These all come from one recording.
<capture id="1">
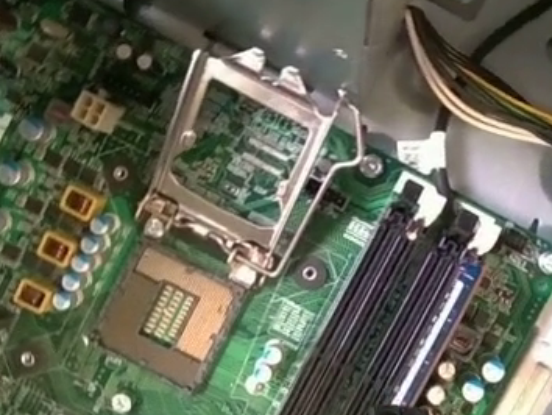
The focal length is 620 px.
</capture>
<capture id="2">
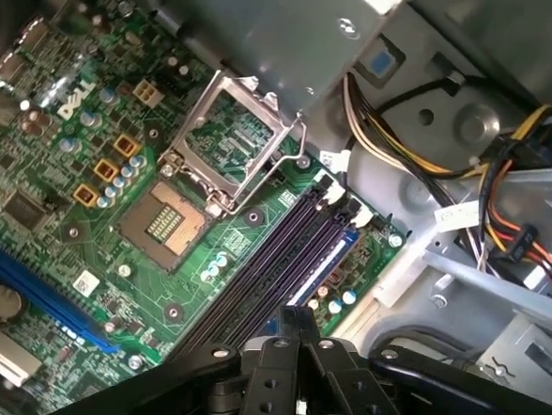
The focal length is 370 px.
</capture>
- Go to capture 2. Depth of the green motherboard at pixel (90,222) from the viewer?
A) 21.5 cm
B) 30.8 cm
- A) 21.5 cm
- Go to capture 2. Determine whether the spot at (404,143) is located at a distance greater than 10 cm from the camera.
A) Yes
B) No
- A) Yes
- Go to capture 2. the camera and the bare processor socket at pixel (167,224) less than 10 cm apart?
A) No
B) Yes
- A) No
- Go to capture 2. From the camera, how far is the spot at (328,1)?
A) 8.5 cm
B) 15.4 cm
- A) 8.5 cm
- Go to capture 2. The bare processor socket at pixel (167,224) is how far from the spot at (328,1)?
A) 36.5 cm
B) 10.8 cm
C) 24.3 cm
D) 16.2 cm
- D) 16.2 cm
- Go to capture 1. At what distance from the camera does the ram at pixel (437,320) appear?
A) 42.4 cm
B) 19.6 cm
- B) 19.6 cm
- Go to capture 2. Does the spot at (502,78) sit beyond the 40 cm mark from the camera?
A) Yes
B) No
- B) No
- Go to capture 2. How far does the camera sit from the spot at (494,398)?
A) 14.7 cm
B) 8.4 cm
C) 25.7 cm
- B) 8.4 cm
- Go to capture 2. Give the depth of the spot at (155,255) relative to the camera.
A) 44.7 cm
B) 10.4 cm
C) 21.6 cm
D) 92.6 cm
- C) 21.6 cm
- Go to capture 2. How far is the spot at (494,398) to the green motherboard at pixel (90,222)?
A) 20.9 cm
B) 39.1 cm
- A) 20.9 cm
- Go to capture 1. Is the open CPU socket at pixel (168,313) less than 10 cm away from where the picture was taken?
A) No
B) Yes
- A) No
